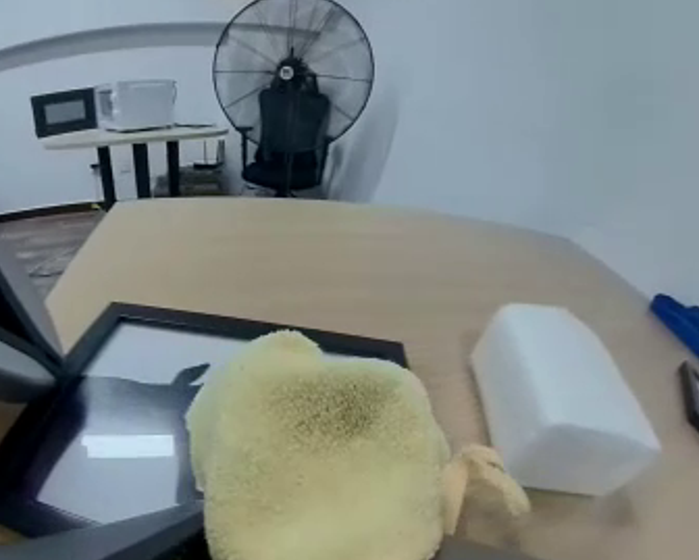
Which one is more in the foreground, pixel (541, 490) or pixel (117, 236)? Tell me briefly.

That would be pixel (541, 490).

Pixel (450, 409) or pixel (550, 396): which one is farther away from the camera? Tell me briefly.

Pixel (450, 409) is further away.

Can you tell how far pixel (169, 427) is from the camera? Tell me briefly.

Roughly 11.9 centimetres from the viewpoint.

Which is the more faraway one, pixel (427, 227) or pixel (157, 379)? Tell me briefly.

Pixel (427, 227) is the farther one.

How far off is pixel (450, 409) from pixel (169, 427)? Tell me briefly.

It's about 16.1 centimetres.

